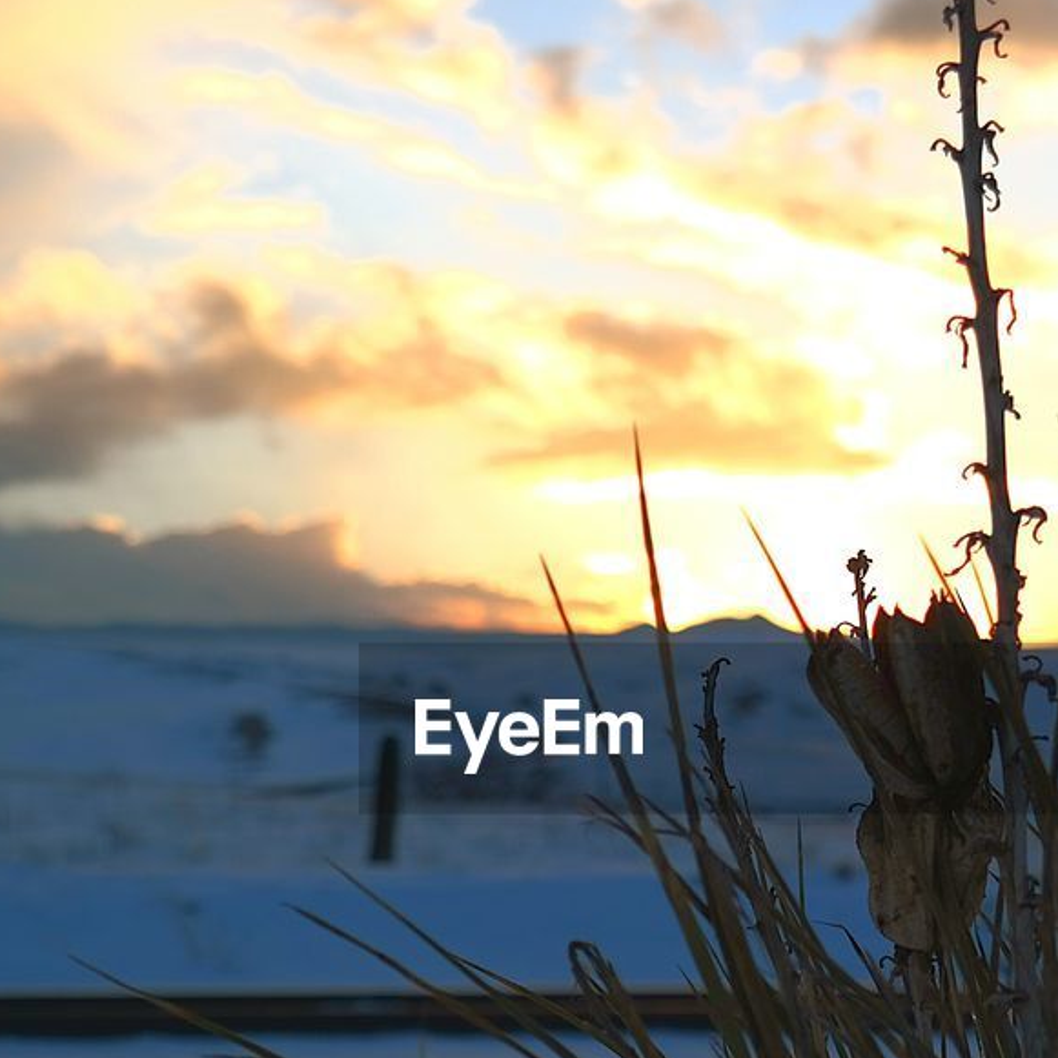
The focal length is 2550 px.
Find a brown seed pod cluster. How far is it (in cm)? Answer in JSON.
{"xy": [918, 763], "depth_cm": 54.0}
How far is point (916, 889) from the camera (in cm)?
57.5
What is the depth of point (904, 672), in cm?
52.8
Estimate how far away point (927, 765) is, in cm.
54.0
